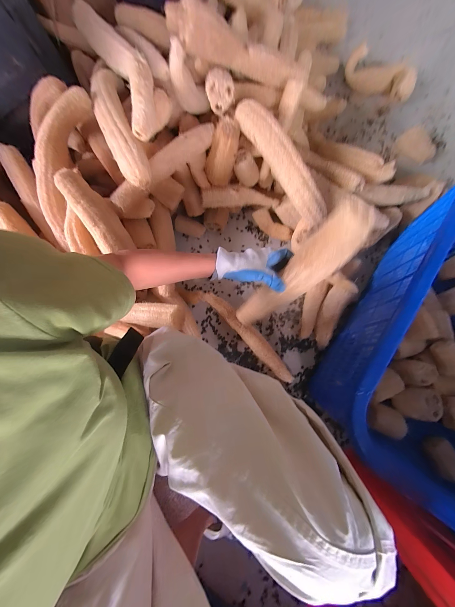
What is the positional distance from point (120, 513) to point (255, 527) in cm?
17.7

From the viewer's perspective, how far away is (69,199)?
523 mm

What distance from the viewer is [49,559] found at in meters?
0.174

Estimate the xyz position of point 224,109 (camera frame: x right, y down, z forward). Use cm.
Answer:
(-0.9, -55.9, 61.9)

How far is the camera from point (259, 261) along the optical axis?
0.416 meters

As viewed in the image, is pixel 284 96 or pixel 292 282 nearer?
pixel 292 282

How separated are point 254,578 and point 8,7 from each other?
6.364ft

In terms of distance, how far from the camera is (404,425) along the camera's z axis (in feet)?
2.087

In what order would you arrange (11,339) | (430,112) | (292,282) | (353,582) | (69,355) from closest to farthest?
(11,339)
(69,355)
(353,582)
(292,282)
(430,112)

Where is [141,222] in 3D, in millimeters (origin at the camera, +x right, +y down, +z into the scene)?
(-266, -249, 663)

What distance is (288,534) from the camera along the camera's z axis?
216 mm

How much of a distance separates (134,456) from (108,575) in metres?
0.170

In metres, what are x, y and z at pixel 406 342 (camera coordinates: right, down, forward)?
(0.551, 0.119, 0.661)

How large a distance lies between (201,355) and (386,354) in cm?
33.1

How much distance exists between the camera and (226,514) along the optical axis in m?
0.233

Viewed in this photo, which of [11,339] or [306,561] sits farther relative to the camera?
[306,561]

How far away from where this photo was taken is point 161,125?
2.129ft

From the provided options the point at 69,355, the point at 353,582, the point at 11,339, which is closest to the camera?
the point at 11,339

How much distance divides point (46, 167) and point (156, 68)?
17.14 inches

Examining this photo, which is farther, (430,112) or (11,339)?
(430,112)

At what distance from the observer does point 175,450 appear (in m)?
0.272

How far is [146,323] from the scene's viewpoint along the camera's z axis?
56.2 cm

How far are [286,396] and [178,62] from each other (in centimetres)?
85.2
